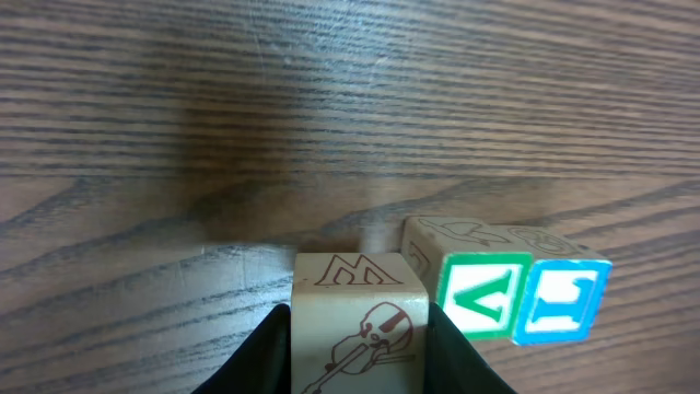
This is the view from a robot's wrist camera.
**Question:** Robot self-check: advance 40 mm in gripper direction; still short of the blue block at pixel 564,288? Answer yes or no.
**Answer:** No

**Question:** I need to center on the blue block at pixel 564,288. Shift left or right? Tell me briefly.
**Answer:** The blue block at pixel 564,288? right.

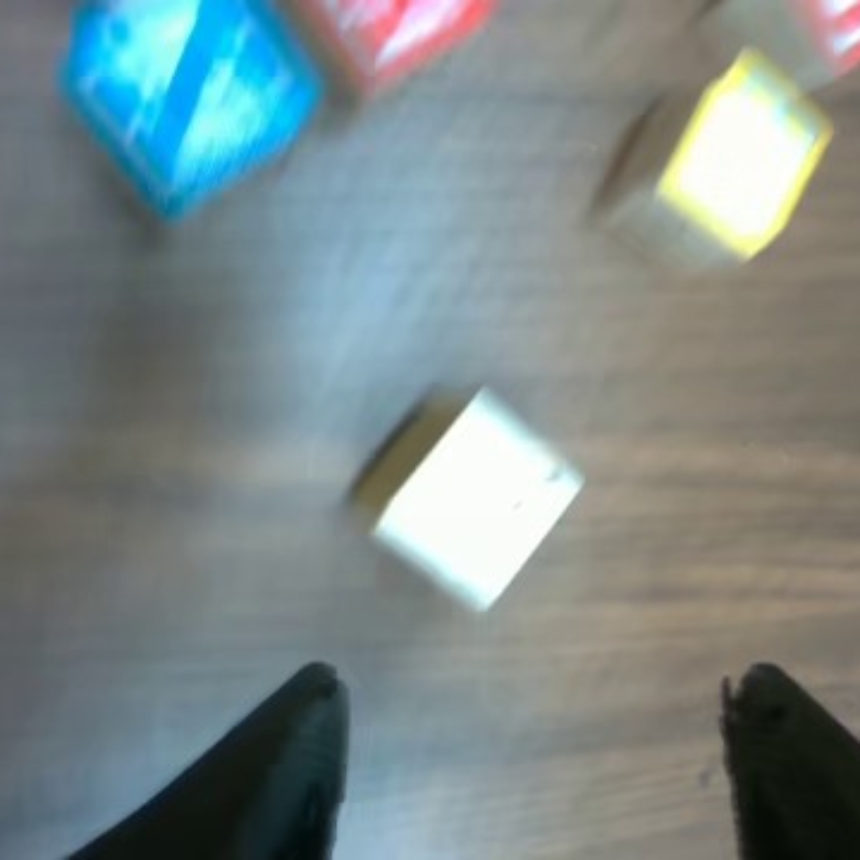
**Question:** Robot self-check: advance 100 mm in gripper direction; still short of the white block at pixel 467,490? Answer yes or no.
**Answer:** No

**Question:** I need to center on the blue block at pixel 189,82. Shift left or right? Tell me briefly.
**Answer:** The blue block at pixel 189,82? left.

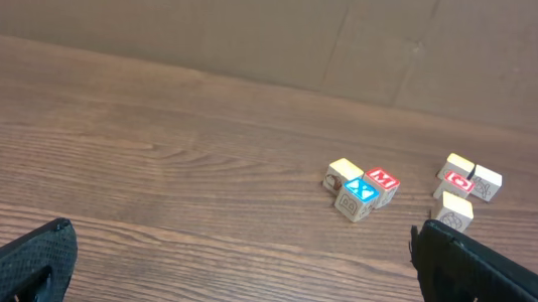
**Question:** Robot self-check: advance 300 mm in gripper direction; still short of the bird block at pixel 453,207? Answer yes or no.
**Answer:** No

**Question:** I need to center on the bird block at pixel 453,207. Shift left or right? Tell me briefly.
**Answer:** The bird block at pixel 453,207? right.

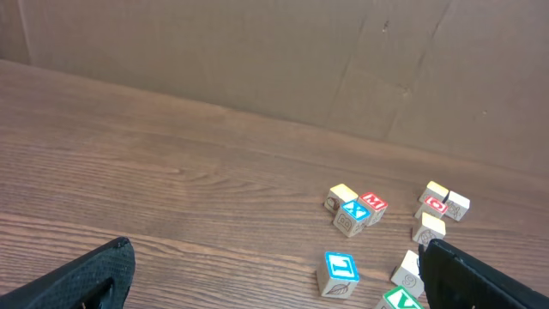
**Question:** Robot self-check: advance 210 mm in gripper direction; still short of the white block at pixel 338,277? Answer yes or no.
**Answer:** No

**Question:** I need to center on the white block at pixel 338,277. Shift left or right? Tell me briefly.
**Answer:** The white block at pixel 338,277? right.

